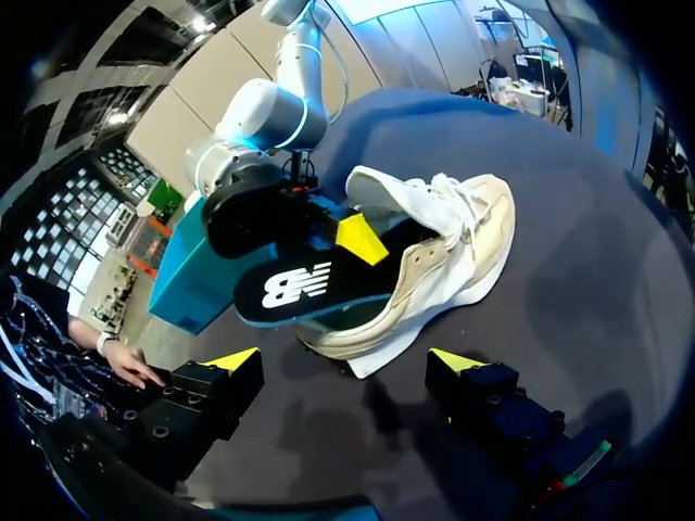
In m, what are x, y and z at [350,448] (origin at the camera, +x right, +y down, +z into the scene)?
(0.005, 0.200, 0.193)

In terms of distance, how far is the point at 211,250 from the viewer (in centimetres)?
34.5

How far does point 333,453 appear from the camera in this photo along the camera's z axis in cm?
19.6

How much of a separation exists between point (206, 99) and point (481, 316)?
2518 millimetres

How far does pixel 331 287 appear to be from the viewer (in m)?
0.158

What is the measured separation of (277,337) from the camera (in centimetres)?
32.9

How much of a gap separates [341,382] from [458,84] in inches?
115.47

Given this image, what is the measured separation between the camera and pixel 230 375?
74mm

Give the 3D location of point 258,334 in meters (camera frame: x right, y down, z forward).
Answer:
(-0.144, 0.114, 0.351)

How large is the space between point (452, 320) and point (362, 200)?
15.5 centimetres

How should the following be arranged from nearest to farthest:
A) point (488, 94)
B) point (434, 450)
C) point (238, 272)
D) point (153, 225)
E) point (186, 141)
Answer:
point (434, 450) < point (238, 272) < point (488, 94) < point (186, 141) < point (153, 225)

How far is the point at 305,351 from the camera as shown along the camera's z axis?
29.1cm

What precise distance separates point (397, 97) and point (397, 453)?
91.4 cm

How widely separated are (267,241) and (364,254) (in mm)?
103

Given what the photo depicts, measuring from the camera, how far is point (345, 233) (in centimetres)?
17.4

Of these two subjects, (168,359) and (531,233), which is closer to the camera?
(531,233)

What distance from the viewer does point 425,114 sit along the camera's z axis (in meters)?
0.475

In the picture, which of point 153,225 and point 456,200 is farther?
point 153,225

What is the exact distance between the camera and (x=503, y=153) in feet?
0.961

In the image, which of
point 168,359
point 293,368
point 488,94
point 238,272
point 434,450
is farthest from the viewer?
point 168,359

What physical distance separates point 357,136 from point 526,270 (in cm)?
54.4

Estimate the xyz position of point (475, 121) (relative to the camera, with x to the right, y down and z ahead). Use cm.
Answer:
(28.7, -32.1, 37.3)

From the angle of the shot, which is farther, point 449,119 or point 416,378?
point 449,119
